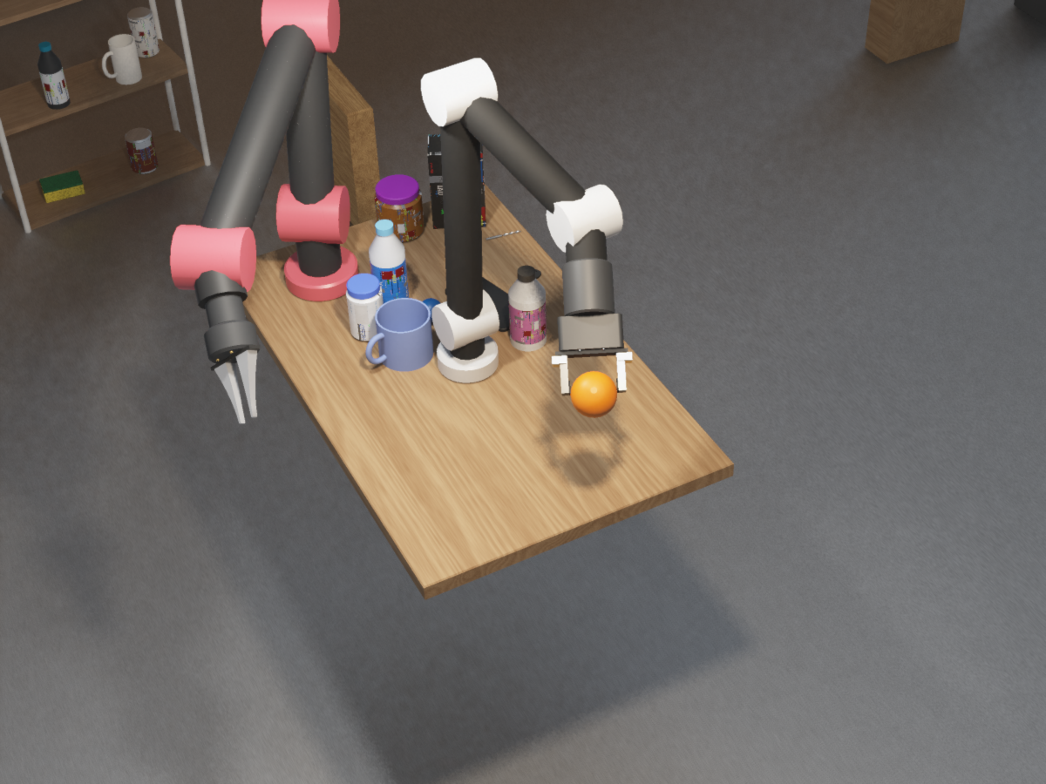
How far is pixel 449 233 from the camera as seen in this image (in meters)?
2.562

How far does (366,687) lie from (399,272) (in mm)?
917

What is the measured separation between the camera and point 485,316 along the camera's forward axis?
2690 millimetres

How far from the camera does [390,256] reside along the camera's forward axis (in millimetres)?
2805

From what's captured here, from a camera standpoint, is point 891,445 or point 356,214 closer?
point 891,445

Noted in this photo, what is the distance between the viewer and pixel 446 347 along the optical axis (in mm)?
2719

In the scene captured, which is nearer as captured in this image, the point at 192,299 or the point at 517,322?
the point at 517,322

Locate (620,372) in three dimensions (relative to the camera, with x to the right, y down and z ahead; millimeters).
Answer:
(138, -28, 2371)

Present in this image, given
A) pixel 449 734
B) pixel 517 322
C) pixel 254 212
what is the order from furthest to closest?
pixel 449 734 > pixel 517 322 > pixel 254 212

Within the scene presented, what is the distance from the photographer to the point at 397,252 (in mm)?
2809

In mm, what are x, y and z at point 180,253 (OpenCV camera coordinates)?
(-517, -210, 2513)

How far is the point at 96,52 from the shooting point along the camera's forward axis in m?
5.142

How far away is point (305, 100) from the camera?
8.958 ft

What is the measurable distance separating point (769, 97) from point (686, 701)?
2.216 metres

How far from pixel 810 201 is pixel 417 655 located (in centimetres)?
181.9

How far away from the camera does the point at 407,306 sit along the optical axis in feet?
9.159

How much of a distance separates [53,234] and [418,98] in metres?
1.143
